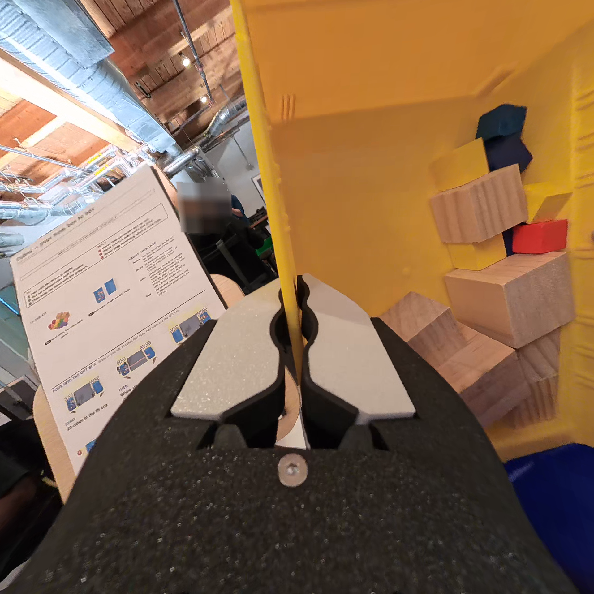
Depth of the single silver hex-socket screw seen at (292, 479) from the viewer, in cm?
The depth is 5cm.
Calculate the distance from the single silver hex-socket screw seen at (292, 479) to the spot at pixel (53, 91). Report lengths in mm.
Close to 3666mm.
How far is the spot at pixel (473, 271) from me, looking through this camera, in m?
Its depth is about 0.19m.
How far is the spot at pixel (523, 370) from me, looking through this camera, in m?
Around 0.18m.
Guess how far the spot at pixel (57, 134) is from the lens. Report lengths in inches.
Its depth is about 141in.
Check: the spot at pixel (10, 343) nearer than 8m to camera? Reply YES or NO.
YES
